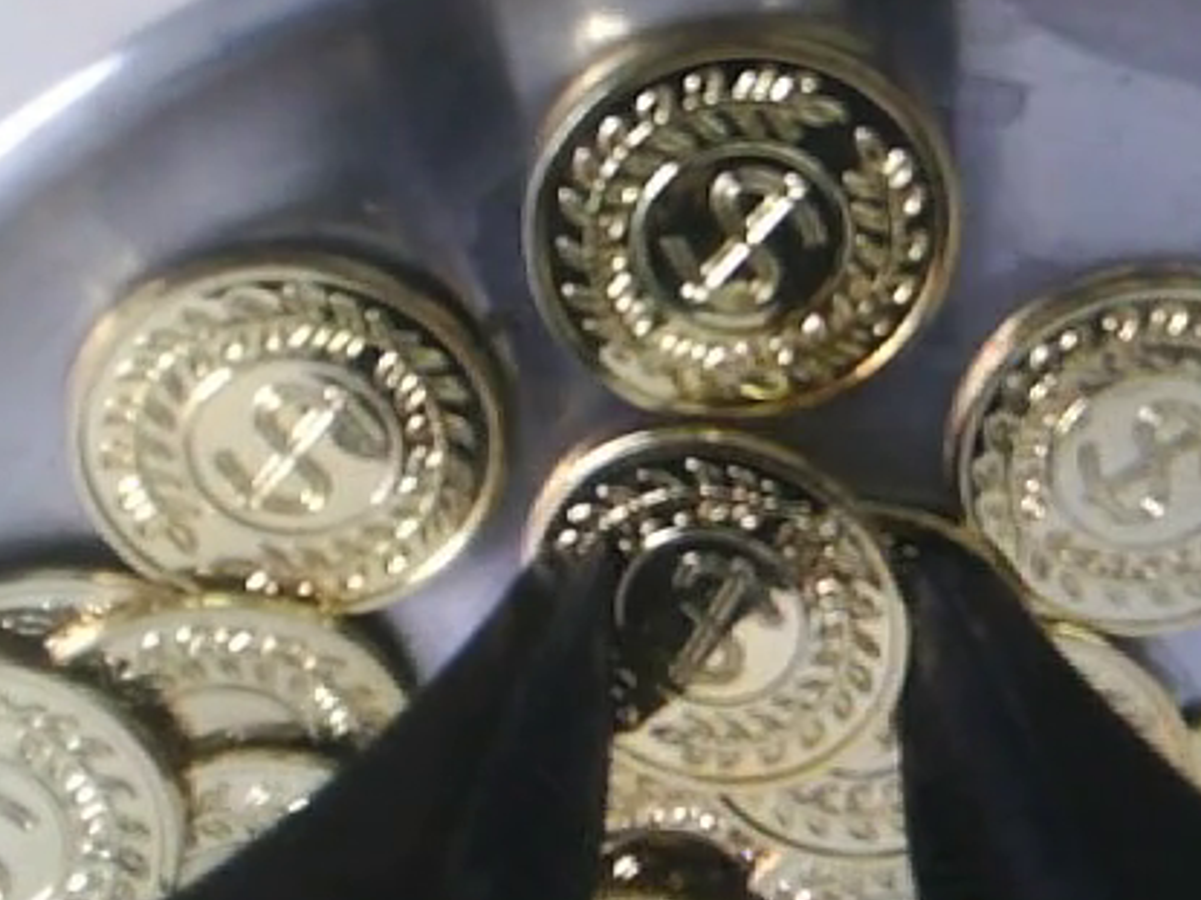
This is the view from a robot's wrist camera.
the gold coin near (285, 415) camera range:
11.7 cm
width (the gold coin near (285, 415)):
3.4 cm
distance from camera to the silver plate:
11.3 cm
